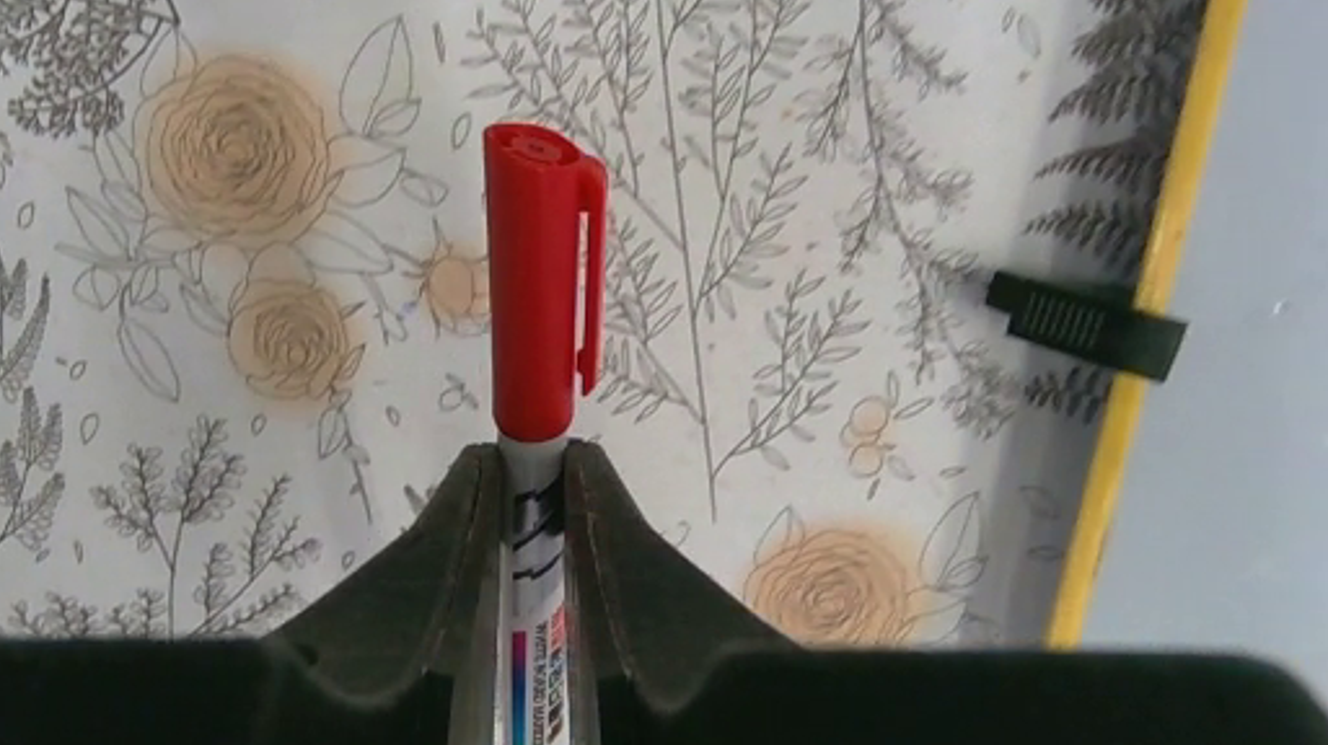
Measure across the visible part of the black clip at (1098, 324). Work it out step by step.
Real span ≈ 3.9 cm
Edges: (990, 287), (1176, 351)
Span in pixels = sqrt((1176 - 990)^2 + (351 - 287)^2) = 197 px
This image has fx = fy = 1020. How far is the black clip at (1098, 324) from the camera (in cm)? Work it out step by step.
Distance = focal length * real span / span in pixels = 1020 * 3.9 / 197 = 20.2 cm
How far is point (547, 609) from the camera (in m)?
0.151
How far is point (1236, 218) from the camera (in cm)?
19.8
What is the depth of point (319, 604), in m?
0.091
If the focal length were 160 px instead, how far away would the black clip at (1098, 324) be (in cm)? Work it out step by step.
Distance = focal length * real span / span in pixels = 160 * 3.9 / 197 = 3.2 cm
